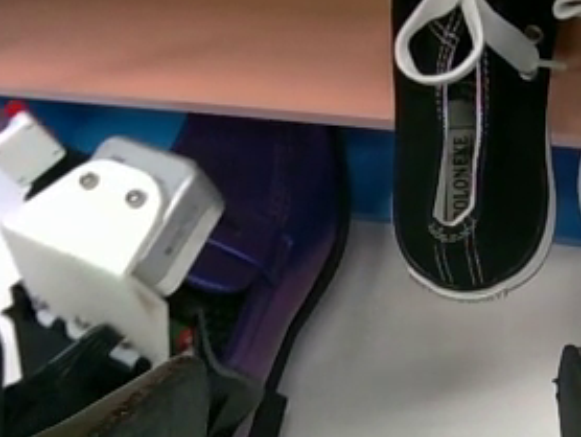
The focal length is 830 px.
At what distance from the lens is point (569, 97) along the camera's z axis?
342 millimetres

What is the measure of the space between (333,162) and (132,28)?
0.124m

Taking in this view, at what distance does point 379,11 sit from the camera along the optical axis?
0.404m

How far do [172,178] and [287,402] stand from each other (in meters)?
0.244

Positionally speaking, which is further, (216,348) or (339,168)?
(339,168)

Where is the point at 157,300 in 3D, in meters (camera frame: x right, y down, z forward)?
(-0.043, 0.027, 0.281)

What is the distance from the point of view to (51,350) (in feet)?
1.023

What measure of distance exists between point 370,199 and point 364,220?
0.049 ft

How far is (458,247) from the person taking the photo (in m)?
0.286

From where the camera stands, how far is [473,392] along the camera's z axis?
455mm

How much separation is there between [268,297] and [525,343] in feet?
0.499

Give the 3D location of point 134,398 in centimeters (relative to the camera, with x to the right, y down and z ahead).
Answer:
(-2.2, 2.6, 12.1)

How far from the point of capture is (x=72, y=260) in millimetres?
269

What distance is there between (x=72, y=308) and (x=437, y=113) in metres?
0.147

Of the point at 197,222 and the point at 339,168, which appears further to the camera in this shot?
the point at 339,168

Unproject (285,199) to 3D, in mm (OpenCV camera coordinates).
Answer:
(-2, -9, 436)

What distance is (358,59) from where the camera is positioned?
39.7 centimetres

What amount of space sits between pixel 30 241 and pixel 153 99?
16.8 centimetres

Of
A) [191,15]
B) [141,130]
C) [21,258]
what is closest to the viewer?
[21,258]

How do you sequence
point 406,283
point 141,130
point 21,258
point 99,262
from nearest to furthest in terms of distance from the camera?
point 99,262 < point 21,258 < point 406,283 < point 141,130

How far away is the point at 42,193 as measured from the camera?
276mm

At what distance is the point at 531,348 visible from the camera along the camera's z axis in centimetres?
45.3

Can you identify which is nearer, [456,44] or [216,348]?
[456,44]
